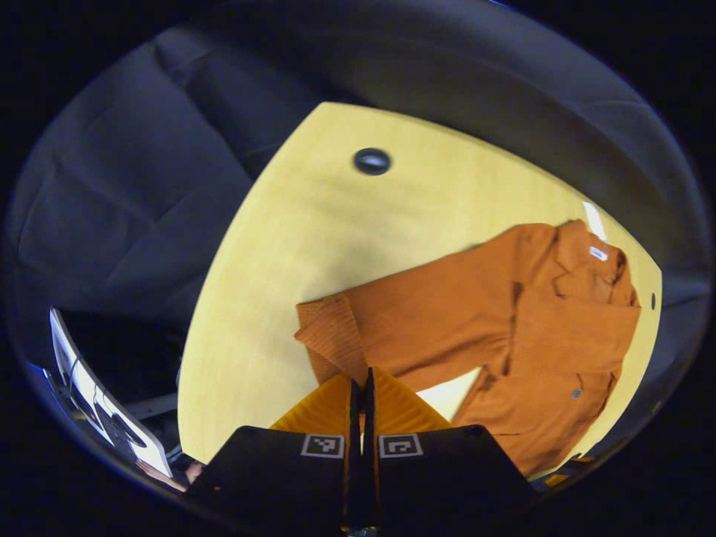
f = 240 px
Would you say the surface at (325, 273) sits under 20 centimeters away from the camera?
Nope
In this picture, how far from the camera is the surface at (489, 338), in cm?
23.3 centimeters
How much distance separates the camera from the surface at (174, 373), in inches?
31.3 inches
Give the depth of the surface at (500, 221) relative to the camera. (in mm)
278 millimeters
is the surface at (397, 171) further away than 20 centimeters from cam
Yep
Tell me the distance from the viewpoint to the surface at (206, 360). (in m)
0.234 meters
